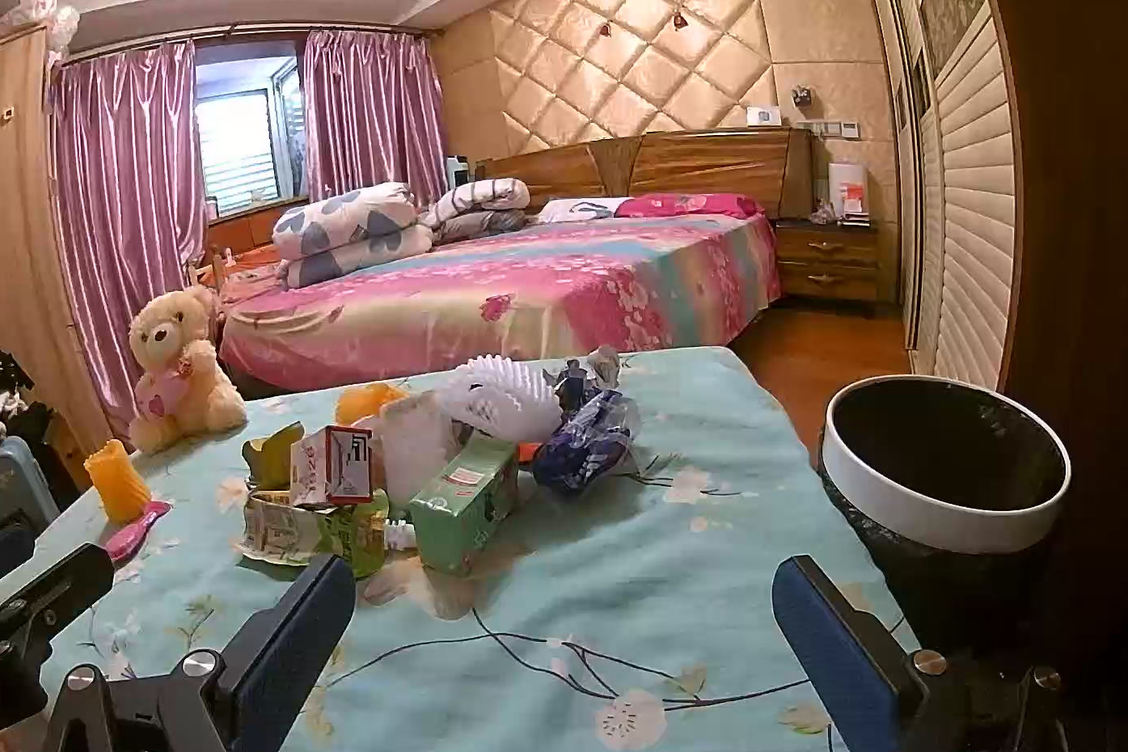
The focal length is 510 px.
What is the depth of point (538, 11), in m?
2.37
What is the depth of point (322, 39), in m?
2.13
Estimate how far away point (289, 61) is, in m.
2.40
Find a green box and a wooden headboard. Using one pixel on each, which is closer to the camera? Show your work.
Green box: pixel (459, 509), depth ≈ 25.3 cm
Wooden headboard: pixel (764, 166), depth ≈ 209.6 cm
Depths: 25.3 < 209.6
Answer: green box
